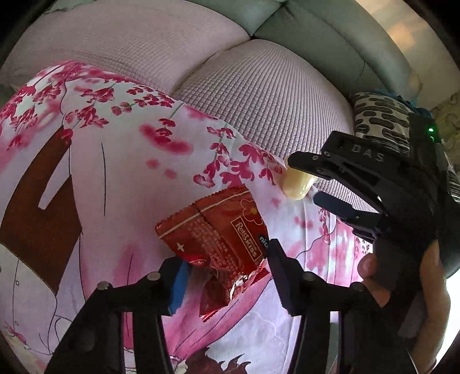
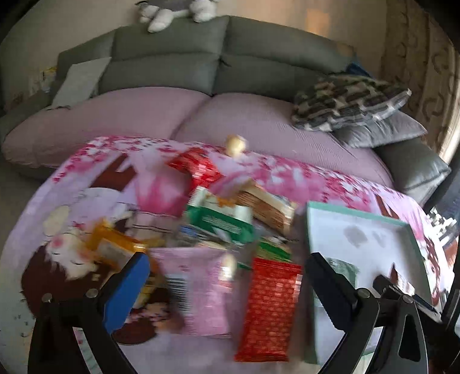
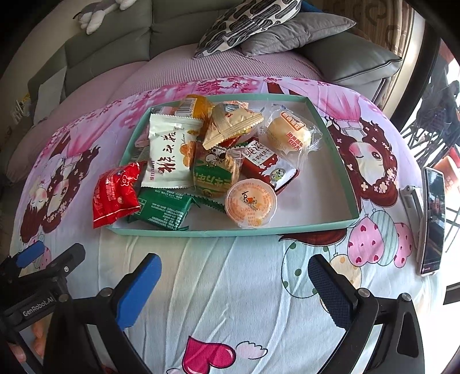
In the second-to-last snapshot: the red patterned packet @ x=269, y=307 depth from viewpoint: 0.16 m
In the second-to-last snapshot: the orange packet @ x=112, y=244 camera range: 0.16 m
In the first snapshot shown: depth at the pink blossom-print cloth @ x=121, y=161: 0.11 m
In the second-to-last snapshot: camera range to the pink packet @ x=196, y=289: 0.13 m
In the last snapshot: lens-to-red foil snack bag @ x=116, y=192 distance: 0.16 m
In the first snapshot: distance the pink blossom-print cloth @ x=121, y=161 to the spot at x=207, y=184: 0.07 m
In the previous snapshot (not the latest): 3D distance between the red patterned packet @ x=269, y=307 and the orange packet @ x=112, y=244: 0.18 m
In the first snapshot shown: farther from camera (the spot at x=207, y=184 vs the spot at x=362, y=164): The spot at x=207, y=184
